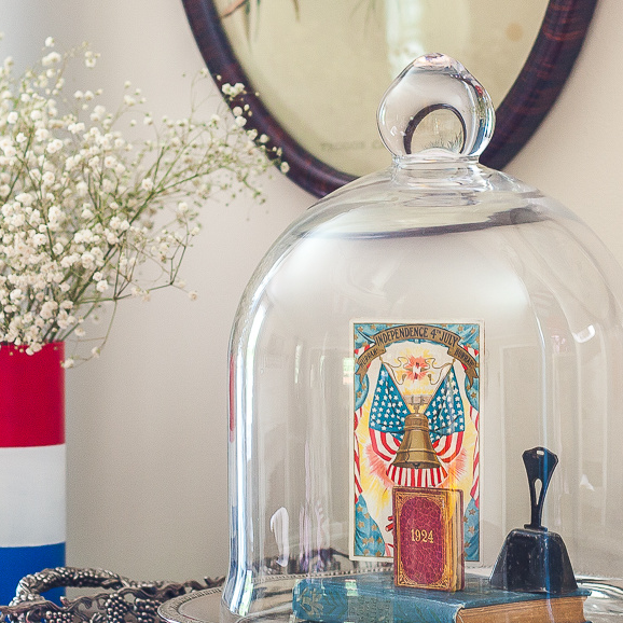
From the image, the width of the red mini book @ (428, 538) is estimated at 38 mm.
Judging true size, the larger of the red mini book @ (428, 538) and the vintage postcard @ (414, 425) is the vintage postcard.
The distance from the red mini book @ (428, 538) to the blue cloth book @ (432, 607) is 44 mm.
